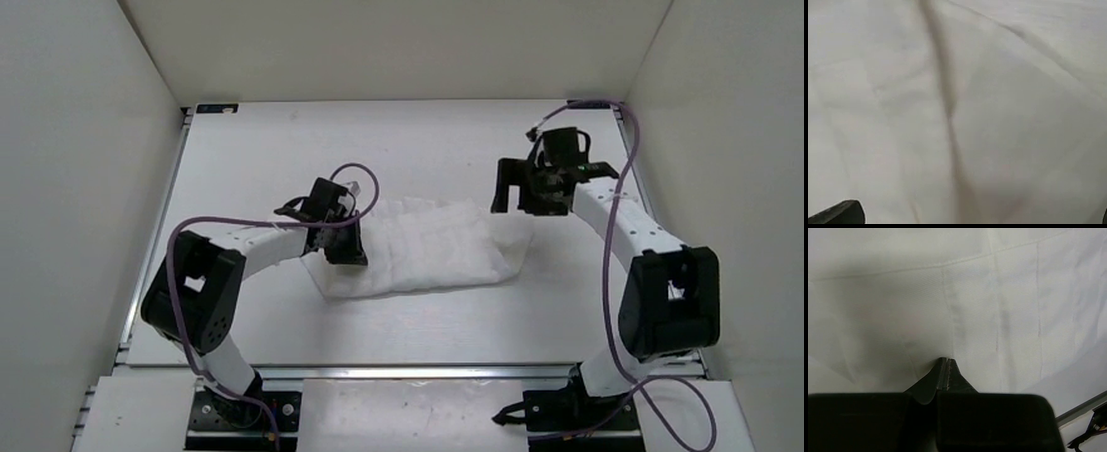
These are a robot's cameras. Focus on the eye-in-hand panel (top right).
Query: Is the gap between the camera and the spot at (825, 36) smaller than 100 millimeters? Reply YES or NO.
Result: NO
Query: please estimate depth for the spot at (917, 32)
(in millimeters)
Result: 242 millimeters
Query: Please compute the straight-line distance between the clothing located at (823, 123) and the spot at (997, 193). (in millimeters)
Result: 124 millimeters
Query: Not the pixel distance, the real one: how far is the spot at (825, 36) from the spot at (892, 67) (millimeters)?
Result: 47 millimeters
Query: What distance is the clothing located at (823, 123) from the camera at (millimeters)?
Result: 275 millimeters
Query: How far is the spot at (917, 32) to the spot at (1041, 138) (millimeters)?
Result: 93 millimeters
